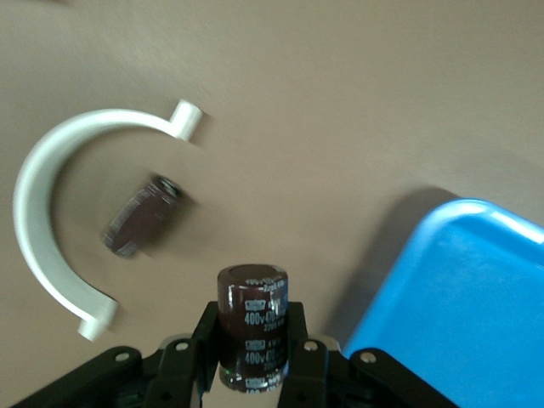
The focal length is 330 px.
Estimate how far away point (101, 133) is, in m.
0.250
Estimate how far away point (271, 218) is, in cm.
26.0
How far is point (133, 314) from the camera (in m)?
0.279
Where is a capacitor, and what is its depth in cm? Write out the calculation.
Position in the image: (252, 319)
Opposite edges: (222, 328), (286, 328)
Apparent size = 286 - 222 = 64 px
Real size ~ 2.7 cm
Depth = focal length * real size / apparent size = 330 * 2.7 / 64 = 13.9 cm
